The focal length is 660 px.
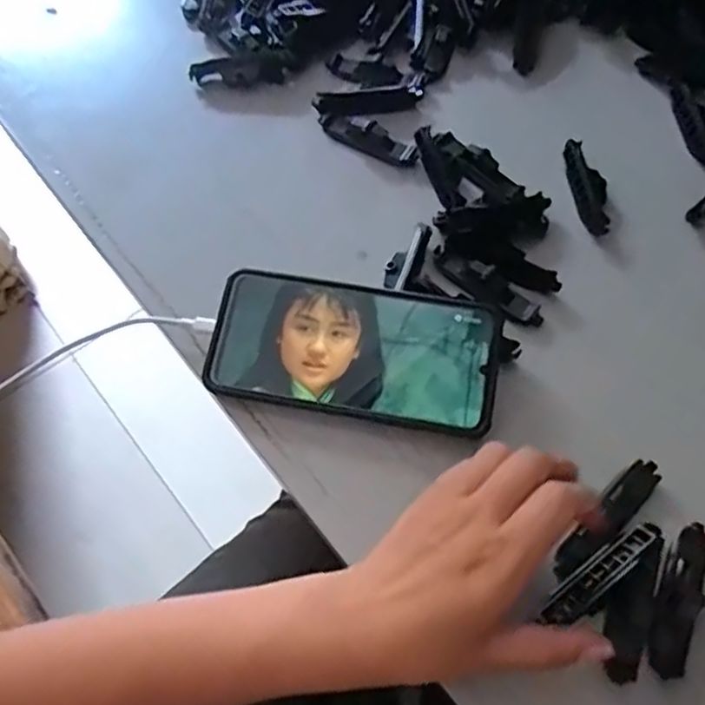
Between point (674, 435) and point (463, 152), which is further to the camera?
point (463, 152)

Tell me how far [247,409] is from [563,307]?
0.696 ft

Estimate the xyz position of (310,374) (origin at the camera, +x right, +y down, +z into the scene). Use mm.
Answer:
(-25, 13, 387)

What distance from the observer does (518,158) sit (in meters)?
0.47

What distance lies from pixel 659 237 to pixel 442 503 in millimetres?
260

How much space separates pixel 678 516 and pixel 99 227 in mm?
415

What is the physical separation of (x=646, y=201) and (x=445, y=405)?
0.22 meters

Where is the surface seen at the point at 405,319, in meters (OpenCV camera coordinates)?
(0.032, -0.020, 0.393)

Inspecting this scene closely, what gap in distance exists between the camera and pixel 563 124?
0.49 meters

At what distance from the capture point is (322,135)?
1.641 ft

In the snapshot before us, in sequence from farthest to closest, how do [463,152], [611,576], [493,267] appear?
[463,152], [493,267], [611,576]

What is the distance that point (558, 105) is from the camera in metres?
0.51

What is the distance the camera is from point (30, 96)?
1.703 feet

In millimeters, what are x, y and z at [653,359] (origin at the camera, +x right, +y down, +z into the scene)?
(190, 4, 417)

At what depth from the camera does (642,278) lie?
0.44 m

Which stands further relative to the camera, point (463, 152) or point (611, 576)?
point (463, 152)

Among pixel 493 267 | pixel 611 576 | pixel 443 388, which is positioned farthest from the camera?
pixel 493 267

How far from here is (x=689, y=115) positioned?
0.50 m

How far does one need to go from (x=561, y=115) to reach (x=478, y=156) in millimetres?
87

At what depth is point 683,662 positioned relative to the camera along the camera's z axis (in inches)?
12.95

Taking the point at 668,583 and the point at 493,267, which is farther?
the point at 493,267

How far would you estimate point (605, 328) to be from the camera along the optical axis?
1.394 ft

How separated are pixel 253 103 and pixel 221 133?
0.04m
